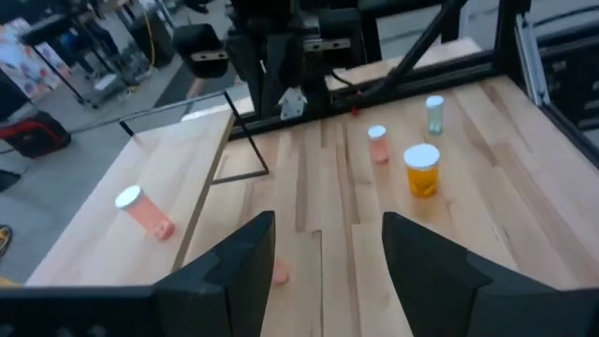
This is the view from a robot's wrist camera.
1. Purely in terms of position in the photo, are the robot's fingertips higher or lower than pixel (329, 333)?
The robot's fingertips are higher in the photo.
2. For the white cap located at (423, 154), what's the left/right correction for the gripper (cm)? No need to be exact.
Something like 15 cm right.
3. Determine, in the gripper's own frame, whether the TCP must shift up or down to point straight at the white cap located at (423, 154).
It's down in the gripper's frame.
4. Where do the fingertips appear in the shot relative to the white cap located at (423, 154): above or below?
In the shot, the fingertips are below the white cap located at (423, 154).
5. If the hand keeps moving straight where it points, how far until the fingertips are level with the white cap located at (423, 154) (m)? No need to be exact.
About 0.29 m, forward only.
